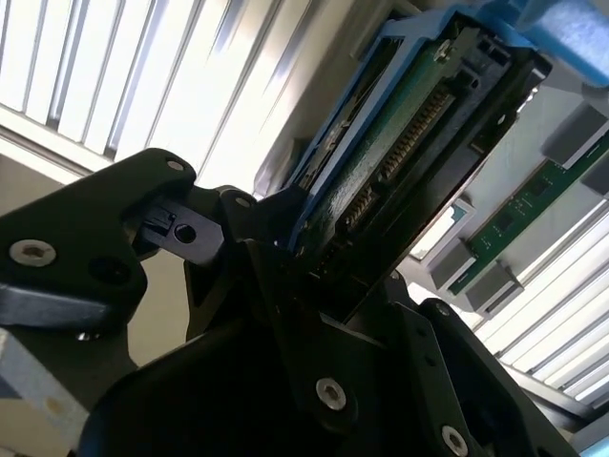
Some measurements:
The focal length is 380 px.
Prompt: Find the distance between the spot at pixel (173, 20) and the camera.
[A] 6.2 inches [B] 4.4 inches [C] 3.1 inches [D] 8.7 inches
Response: [D]

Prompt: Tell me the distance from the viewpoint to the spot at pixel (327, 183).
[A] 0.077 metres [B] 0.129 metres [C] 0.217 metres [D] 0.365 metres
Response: [B]

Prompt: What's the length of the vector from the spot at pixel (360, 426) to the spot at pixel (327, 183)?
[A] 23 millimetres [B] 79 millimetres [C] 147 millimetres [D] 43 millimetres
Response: [B]

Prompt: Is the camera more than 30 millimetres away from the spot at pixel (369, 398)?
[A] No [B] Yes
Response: [B]

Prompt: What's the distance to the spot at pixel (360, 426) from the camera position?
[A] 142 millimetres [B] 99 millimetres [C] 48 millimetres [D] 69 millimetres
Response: [D]

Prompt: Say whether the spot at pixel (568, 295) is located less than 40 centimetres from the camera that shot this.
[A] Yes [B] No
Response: [A]

